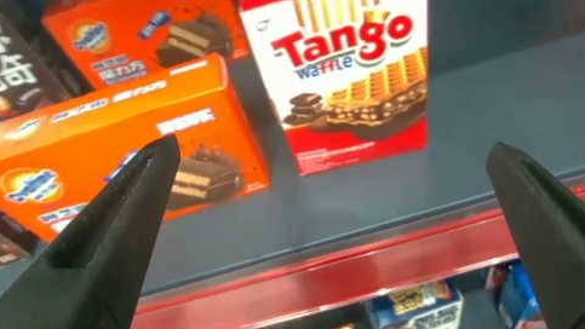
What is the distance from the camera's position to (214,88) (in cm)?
23.6

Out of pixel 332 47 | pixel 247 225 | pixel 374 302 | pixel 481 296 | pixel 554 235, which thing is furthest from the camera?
pixel 481 296

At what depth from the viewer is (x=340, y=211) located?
0.280 metres

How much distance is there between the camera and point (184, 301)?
26.9 centimetres

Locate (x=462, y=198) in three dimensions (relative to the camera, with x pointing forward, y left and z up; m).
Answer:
(0.265, -0.112, -0.023)

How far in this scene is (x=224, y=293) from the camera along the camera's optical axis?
268mm

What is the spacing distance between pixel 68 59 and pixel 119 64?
0.070 metres

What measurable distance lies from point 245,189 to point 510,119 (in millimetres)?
205

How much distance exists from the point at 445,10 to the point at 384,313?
1.131 ft

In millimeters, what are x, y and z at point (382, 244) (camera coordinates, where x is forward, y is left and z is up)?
(259, -58, -52)

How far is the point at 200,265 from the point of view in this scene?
0.910 feet

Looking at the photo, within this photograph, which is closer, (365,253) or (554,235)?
(554,235)

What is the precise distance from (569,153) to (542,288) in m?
0.217

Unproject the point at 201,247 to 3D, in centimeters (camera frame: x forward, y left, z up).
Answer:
(28.7, 6.4, -5.8)

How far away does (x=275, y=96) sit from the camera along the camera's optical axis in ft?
0.825

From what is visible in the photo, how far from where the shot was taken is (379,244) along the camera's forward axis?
0.851ft

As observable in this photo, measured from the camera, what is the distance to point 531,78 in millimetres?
323

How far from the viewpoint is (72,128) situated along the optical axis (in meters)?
0.243

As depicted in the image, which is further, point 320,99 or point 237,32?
point 237,32

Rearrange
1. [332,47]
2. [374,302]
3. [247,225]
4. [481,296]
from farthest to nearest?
[481,296], [374,302], [247,225], [332,47]

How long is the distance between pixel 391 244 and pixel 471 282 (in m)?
0.437

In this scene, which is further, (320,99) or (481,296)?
(481,296)

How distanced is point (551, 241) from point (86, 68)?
42.8 centimetres
